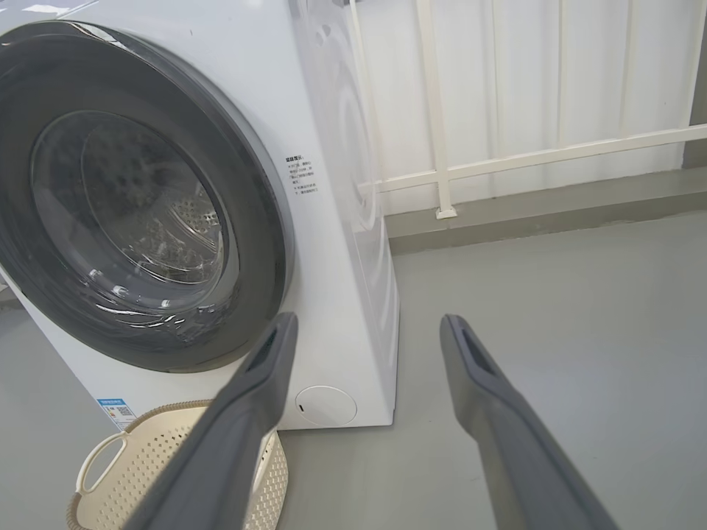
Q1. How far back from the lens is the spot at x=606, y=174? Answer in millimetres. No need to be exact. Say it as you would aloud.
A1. one thousand two hundred fifty-five millimetres

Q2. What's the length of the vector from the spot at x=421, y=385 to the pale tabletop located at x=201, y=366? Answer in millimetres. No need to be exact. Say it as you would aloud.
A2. pale tabletop not visible

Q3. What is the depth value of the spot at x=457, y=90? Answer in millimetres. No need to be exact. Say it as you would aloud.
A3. one thousand one hundred forty-one millimetres

